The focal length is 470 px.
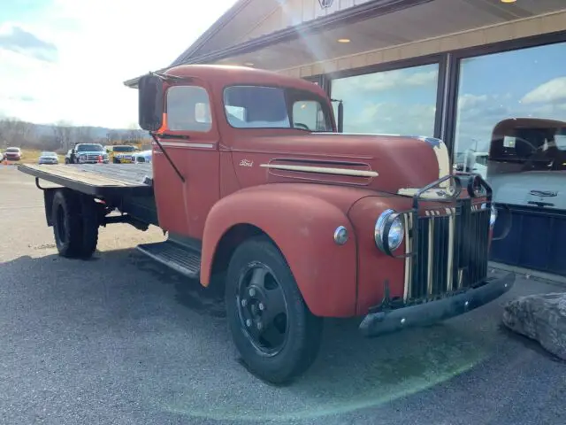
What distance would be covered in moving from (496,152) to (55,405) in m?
5.89

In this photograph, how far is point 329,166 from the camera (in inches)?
126

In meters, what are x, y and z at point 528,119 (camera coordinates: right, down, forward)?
(3.15, -1.20, 6.05)

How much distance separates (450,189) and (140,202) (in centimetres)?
341

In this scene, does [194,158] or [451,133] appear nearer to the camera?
[194,158]

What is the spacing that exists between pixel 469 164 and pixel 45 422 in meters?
5.96

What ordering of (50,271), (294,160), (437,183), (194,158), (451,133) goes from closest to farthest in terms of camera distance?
1. (437,183)
2. (294,160)
3. (194,158)
4. (50,271)
5. (451,133)

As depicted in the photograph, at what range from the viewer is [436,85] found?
691 centimetres

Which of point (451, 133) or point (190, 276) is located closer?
point (190, 276)

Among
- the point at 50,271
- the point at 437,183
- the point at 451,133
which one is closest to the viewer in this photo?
the point at 437,183

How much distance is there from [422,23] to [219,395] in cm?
521

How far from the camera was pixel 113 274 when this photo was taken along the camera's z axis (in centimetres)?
530

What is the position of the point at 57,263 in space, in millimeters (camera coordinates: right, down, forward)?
(-2744, 618, 5727)

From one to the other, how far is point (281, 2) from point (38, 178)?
5.71 meters

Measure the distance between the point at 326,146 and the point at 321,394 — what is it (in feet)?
5.28

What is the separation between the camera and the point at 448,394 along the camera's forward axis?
9.50 ft

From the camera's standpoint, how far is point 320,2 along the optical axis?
8344 millimetres

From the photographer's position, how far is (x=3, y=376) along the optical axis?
2.99 m

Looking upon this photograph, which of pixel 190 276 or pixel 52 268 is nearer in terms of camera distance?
pixel 190 276

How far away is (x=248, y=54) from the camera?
8273 mm

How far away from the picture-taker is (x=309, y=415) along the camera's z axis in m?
2.65

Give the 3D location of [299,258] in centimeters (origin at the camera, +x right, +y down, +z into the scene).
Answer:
(9, 26, 261)

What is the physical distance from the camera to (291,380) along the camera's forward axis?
9.77 ft
